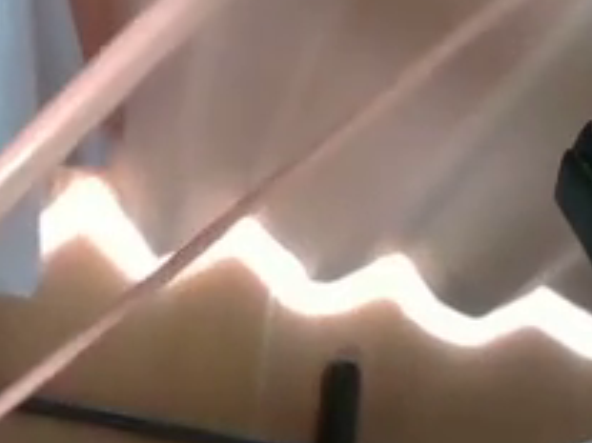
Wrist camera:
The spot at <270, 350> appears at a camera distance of 1.056m.
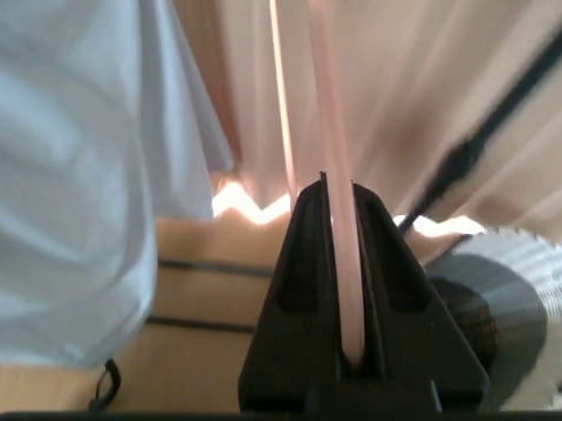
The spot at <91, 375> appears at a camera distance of 0.937m.
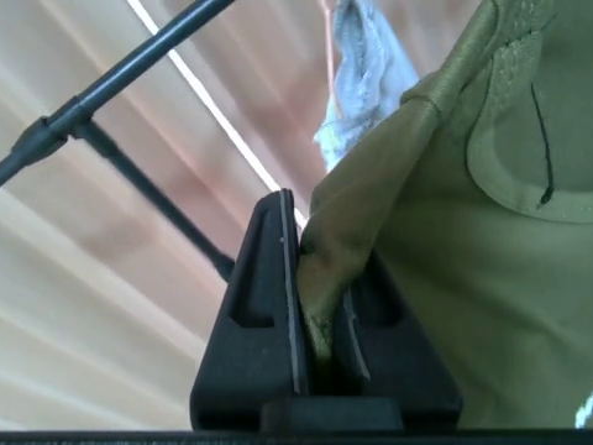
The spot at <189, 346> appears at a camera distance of 0.991m.
